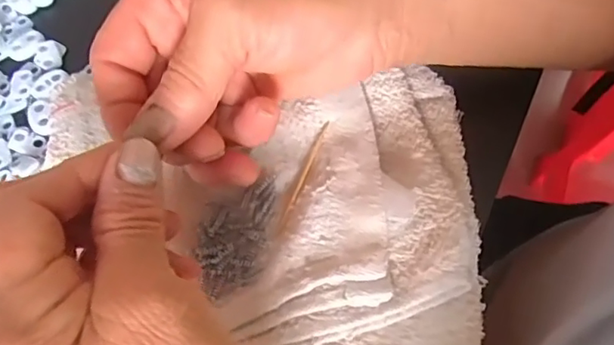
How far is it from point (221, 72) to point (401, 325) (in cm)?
13.4

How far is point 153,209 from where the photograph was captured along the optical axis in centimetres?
18.8

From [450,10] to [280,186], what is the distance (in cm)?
11.1

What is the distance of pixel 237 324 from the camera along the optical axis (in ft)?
0.792

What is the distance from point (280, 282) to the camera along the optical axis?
0.805 feet

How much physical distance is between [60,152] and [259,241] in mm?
111

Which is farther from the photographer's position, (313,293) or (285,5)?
(313,293)

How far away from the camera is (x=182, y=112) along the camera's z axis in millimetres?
208

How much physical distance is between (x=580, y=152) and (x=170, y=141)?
37.74 inches

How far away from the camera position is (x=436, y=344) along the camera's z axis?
24.5cm

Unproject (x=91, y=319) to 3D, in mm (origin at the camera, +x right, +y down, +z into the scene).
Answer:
(-60, 41, 155)

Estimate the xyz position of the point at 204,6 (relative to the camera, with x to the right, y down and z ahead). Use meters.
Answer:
(-0.036, -0.058, 0.195)

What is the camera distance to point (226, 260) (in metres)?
0.253

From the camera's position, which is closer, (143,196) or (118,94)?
(143,196)

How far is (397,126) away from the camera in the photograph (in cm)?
28.5

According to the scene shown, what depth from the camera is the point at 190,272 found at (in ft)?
0.753

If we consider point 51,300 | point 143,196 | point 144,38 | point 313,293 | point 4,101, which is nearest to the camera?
point 51,300

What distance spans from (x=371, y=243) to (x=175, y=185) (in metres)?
0.096

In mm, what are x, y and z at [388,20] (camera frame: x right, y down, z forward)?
(32, -59, 219)

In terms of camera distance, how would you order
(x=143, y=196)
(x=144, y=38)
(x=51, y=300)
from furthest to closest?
1. (x=144, y=38)
2. (x=143, y=196)
3. (x=51, y=300)

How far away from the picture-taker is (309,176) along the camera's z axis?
0.879 ft

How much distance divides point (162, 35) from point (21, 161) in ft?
0.447

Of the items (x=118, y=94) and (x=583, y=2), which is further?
(x=583, y=2)
